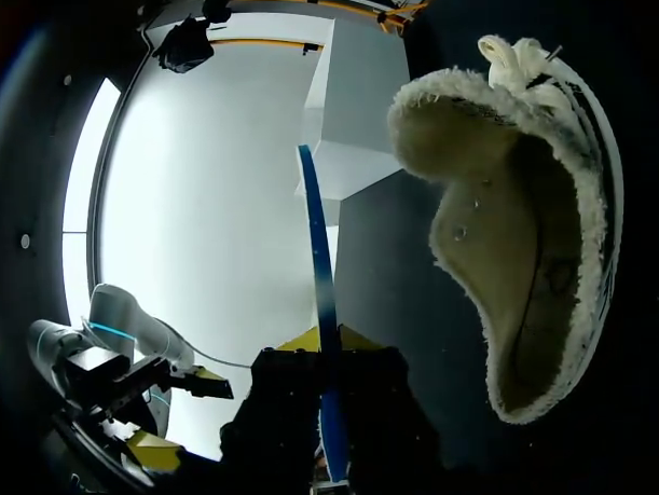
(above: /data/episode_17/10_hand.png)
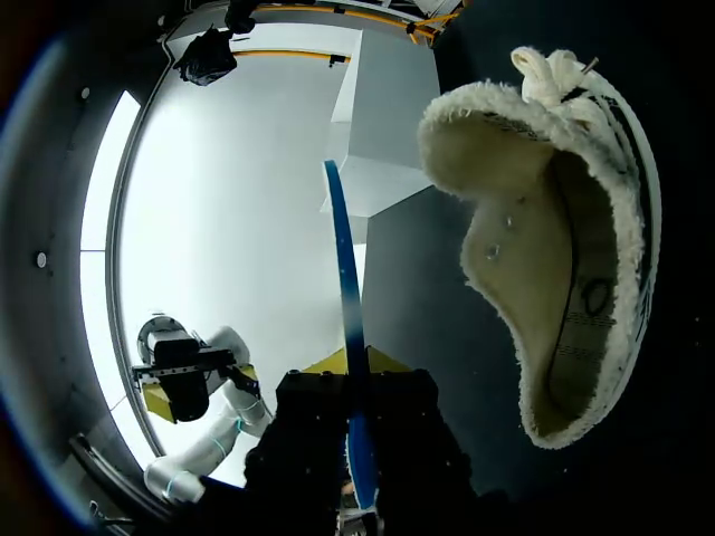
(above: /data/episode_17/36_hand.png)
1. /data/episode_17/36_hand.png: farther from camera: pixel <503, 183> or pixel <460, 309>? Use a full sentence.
Of pixel <503, 183> and pixel <460, 309>, the one with the larger depth is pixel <460, 309>.
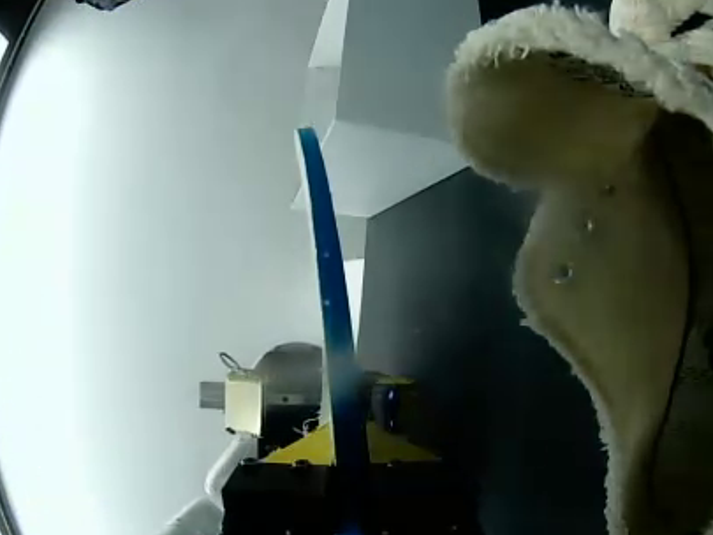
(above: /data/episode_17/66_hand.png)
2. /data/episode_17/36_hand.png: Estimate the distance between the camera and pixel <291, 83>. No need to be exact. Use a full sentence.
The photo places pixel <291, 83> at a depth of 1.2 meters.
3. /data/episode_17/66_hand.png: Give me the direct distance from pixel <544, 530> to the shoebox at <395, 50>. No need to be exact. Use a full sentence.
In the real scene, pixel <544, 530> and the shoebox at <395, 50> are separated by 0.4 meters, point to point.
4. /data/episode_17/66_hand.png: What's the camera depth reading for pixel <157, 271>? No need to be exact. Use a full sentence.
Pixel <157, 271> has a depth from the camera of 1.3 meters.
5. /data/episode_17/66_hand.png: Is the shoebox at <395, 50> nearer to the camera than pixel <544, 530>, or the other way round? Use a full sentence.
Comparing how far pixel <544, 530> and the shoebox at <395, 50> are from the camera, the nearer is pixel <544, 530>.
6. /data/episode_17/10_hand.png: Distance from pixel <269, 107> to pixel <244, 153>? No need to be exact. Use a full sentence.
The real-world distance between pixel <244, 153> and pixel <269, 107> is approximately 0.4 meters.
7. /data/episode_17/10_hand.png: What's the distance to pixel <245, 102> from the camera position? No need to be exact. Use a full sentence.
Looking through the camera, pixel <245, 102> is about 1.3 meters away.
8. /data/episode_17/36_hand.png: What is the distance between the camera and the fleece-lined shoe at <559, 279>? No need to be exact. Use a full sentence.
The distance from the camera to the fleece-lined shoe at <559, 279> is 0.1 meters.
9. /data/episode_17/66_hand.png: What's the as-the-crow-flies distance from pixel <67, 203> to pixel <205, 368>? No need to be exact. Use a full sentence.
In the real scene, pixel <67, 203> and pixel <205, 368> are separated by 0.9 meters, point to point.
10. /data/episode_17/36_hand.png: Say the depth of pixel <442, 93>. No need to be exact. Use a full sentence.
From the lens, pixel <442, 93> is about 0.3 meters away.
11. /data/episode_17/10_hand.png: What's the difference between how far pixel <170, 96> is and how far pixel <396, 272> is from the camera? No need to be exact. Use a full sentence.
The distance from the camera to pixel <170, 96> exceeds that to pixel <396, 272> by 0.8 meters.
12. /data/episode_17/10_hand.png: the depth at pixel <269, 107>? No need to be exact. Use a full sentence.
The distance from the camera to pixel <269, 107> is 1.3 meters.
